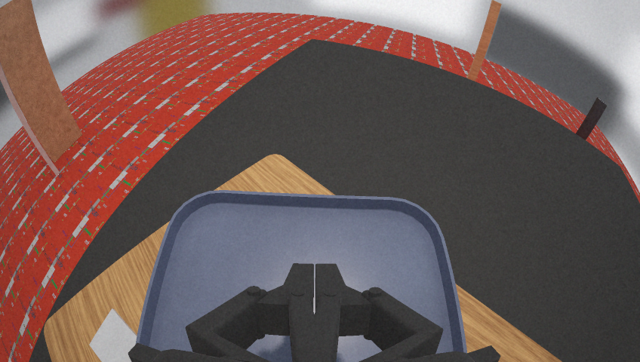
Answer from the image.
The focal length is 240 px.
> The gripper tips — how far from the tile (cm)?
18.3
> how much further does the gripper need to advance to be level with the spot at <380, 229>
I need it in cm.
9.8
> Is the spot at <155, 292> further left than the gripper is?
Yep.
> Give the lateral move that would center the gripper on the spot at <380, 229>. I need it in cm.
right by 5.7
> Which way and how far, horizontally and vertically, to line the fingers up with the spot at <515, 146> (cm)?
right by 33.9; up by 8.5
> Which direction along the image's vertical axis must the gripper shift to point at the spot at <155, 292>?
down
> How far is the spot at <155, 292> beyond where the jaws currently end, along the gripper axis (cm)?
3.8
